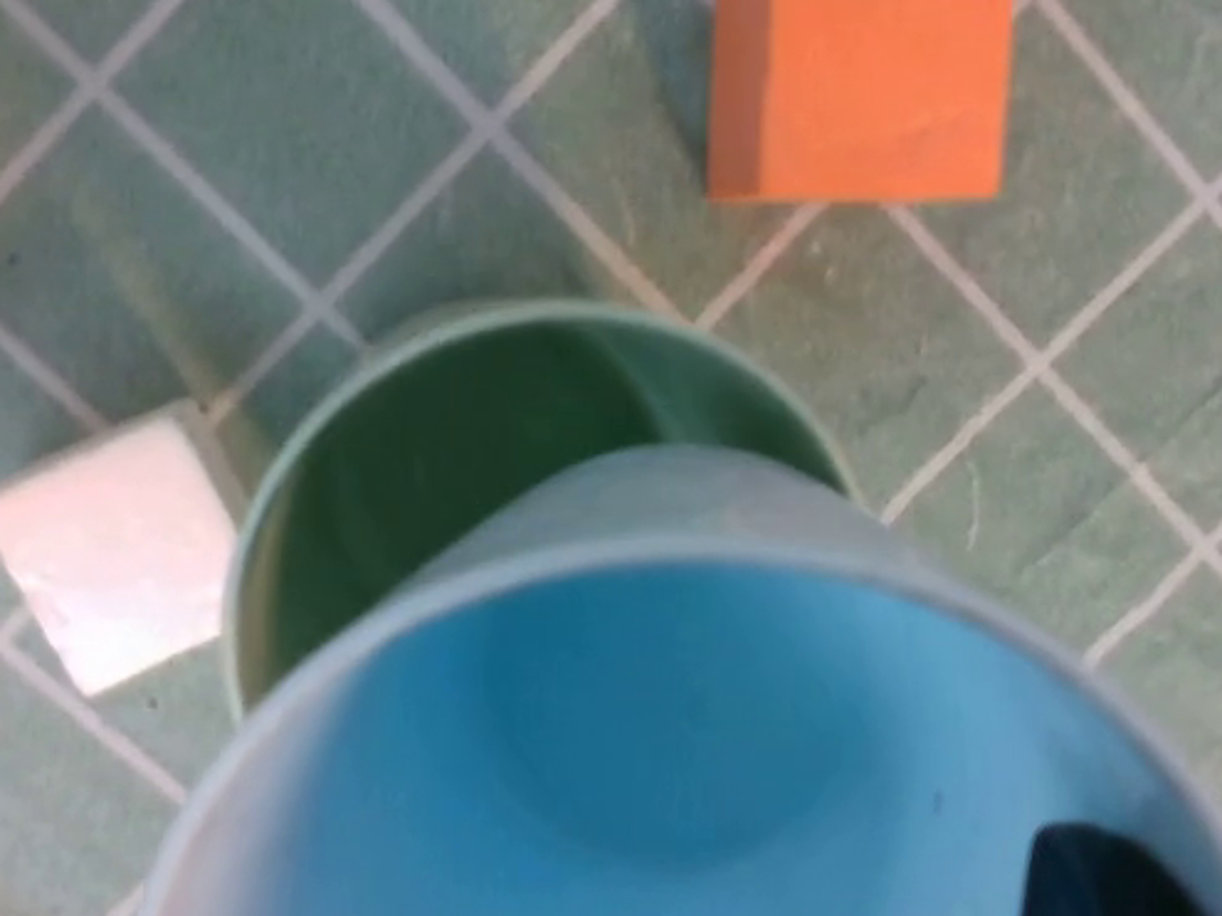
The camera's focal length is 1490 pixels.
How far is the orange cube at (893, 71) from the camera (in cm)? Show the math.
True size ≈ 4.7 cm
Opposite edges: (714, 64), (1008, 77)
Apparent size = √((1008 − 714)² + (77 − 64)²) = 294 px
Depth = focal length × true size ÷ apparent size = 1490 × 4.7 ÷ 294 = 23.8 cm
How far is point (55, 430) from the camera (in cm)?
25.1
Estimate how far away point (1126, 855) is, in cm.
10.5
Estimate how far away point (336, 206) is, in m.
0.251
